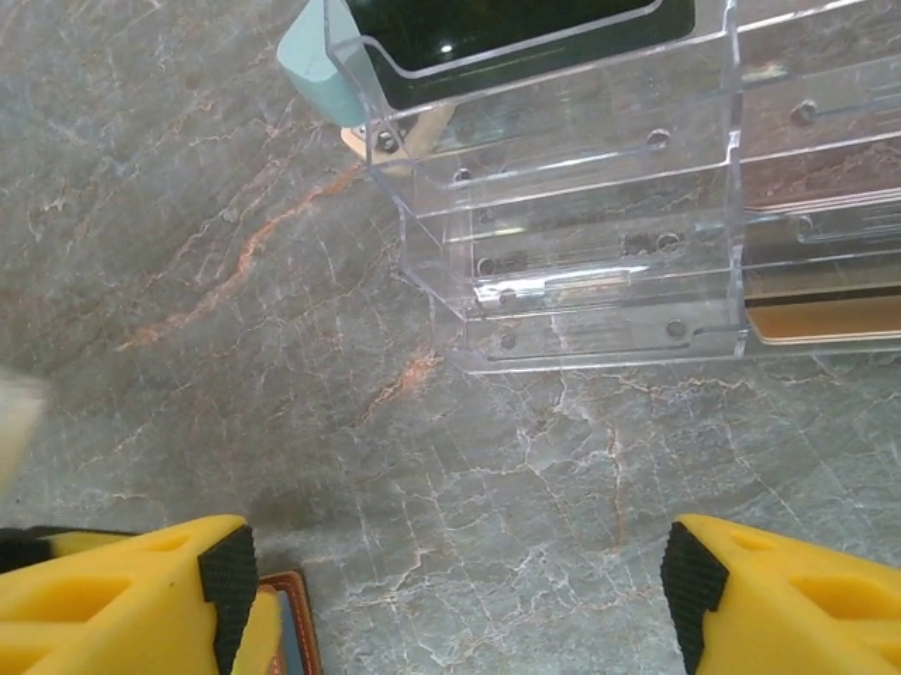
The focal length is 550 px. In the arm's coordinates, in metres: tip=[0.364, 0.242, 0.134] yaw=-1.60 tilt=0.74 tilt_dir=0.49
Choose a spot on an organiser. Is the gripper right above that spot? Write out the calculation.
Organiser: at (563, 183)
Spot straight below the gripper: (590, 481)
Offset right in the image: about 0.004 m
Offset up in the image: about 0.095 m
Image right, in the arm's axes = (cos(yaw), sin(yaw)) = (cos(-1.60), sin(-1.60)) = (-0.029, -1.000)
Image up, in the arm's axes = (-sin(yaw), cos(yaw)) = (1.000, -0.029)
Move = offset right * image right + offset up * image up = 0.004 * (-0.029, -1.000) + 0.095 * (1.000, -0.029) = (0.095, -0.007) m
New position = tip + move = (0.364, 0.242) + (0.095, -0.007) = (0.459, 0.235) m
Length of the move = sqrt(0.095^2 + (-0.007)^2) = 0.095 m
Lined up (within 0.02 m)? 0.095 >= 0.02, so no
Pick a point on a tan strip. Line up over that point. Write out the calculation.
Tan strip: at (824, 321)
Spot straight below the gripper: (590, 481)
Offset right in the image: about 0.077 m
Offset up in the image: about 0.051 m
Image right, in the arm's axes = (cos(yaw), sin(yaw)) = (cos(-1.60), sin(-1.60)) = (-0.029, -1.000)
Image up, in the arm's axes = (-sin(yaw), cos(yaw)) = (1.000, -0.029)
Move = offset right * image right + offset up * image up = 0.077 * (-0.029, -1.000) + 0.051 * (1.000, -0.029) = (0.049, -0.078) m
New position = tip + move = (0.364, 0.242) + (0.049, -0.078) = (0.413, 0.164) m
Length of the move = sqrt(0.049^2 + (-0.078)^2) = 0.092 m
Lined up to begin with (within 0.02 m)? 0.092 >= 0.02, so no
